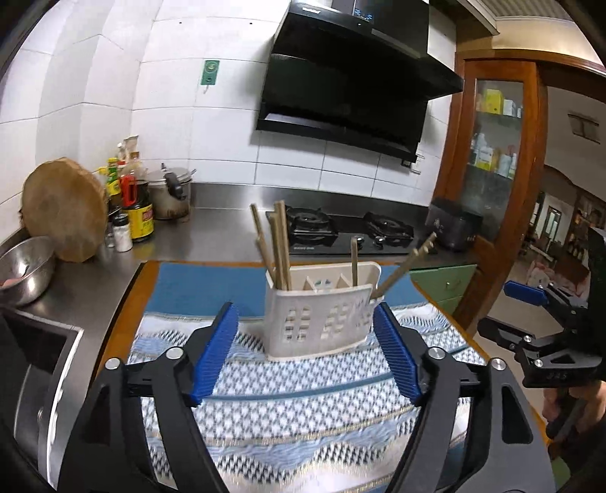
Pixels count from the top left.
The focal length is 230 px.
### Give me the depth of the white perforated plastic utensil caddy at (320, 316).
Options: 323 mm | 795 mm | 507 mm | 1249 mm
323 mm

### I need to know if point (317, 236) is closer than 1300 mm to the camera.
Options: Yes | No
Yes

### Which of point (380, 355) and point (270, 267) is at the front, depth-wise?
Options: point (270, 267) | point (380, 355)
point (270, 267)

### Now find how far the white perforated plastic utensil caddy at (320, 316) is from the blue-and-white patterned woven cloth at (303, 416).
Options: 151 mm | 325 mm
151 mm

